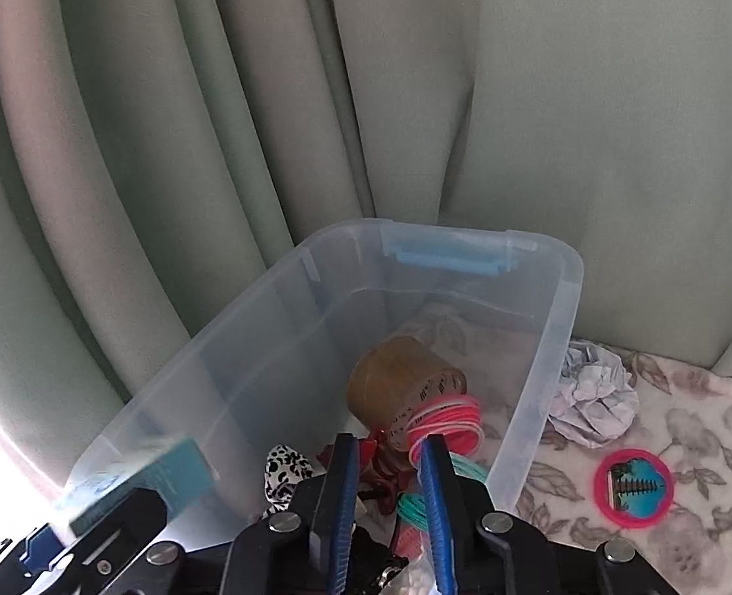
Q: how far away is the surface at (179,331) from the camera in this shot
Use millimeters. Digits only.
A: 233
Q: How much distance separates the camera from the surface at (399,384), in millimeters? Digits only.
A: 286
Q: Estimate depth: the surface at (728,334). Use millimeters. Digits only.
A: 250
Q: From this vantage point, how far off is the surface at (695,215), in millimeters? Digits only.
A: 219
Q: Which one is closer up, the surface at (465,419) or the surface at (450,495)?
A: surface at (450,495)
